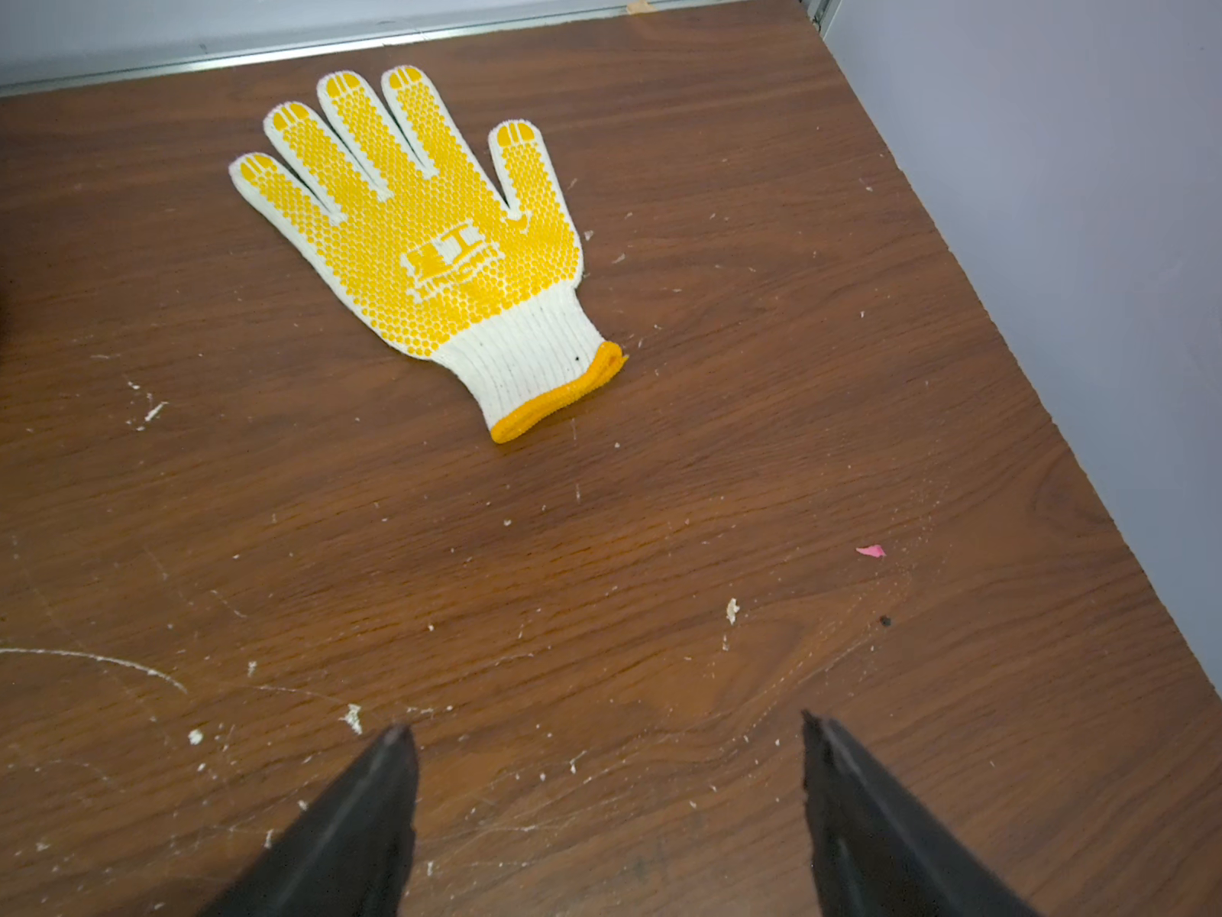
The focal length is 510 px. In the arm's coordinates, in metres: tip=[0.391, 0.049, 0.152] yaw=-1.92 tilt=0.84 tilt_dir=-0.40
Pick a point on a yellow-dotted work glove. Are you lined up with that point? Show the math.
Yellow-dotted work glove: at (426, 238)
Spot straight below the gripper: (577, 711)
Offset right in the picture ≈ -0.085 m
Offset up in the picture ≈ 0.213 m
Picture right, in the arm's axes = (cos(yaw), sin(yaw)) = (cos(-1.92), sin(-1.92)) = (-0.342, -0.940)
Picture up, in the arm's axes = (-sin(yaw), cos(yaw)) = (0.940, -0.342)
Move = offset right * picture right + offset up * picture up = -0.085 * (-0.342, -0.940) + 0.213 * (0.940, -0.342) = (0.229, 0.007) m
Target = tip + move = (0.391, 0.049) + (0.229, 0.007) = (0.620, 0.056) m
Length of the move = sqrt(0.229^2 + 0.007^2) = 0.229 m
Lined up (within 0.02 m)? 0.229 >= 0.02, so no
